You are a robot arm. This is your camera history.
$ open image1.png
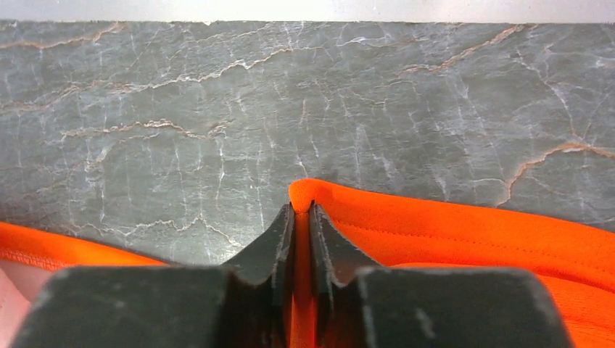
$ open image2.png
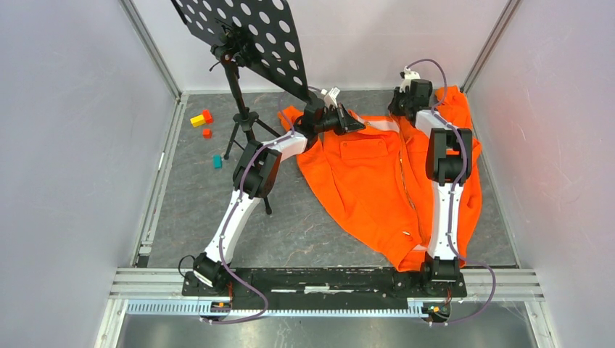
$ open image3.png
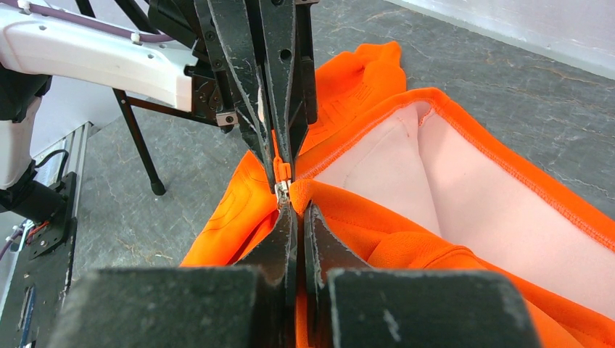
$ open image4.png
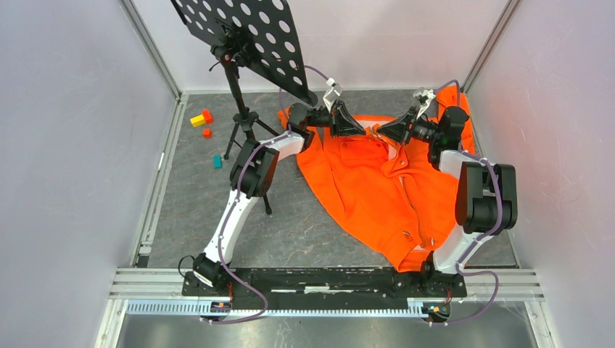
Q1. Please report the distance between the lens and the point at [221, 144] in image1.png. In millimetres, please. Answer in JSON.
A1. {"value_mm": 170}

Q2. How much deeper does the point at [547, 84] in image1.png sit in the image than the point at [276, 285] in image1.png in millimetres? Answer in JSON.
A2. {"value_mm": 72}

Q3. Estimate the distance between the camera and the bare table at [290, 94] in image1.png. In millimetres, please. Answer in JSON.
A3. {"value_mm": 166}

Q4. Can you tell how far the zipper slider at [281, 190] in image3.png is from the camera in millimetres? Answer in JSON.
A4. {"value_mm": 174}

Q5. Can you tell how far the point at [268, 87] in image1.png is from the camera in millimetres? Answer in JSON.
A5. {"value_mm": 169}

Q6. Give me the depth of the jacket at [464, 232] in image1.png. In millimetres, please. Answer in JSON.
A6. {"value_mm": 137}

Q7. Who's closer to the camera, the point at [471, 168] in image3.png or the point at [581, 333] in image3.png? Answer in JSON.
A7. {"value": "point at [581, 333] in image3.png"}

